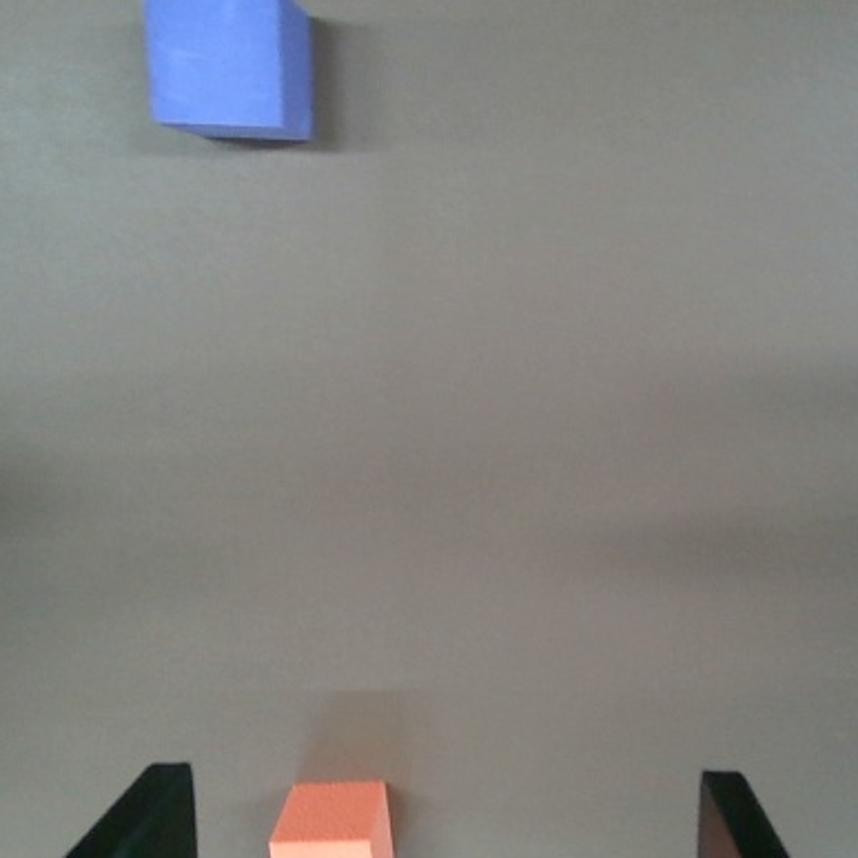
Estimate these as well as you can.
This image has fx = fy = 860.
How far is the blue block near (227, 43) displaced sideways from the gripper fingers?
Left 11.4 cm.

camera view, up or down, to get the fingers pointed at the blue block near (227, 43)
Up.

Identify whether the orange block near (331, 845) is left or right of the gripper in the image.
Left.

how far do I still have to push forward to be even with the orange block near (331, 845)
31.9 cm.

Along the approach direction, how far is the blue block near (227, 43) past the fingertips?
24.5 cm.

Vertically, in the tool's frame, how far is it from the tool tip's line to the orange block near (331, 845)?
Down 19.8 cm.

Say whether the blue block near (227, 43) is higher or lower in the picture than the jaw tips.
Higher.

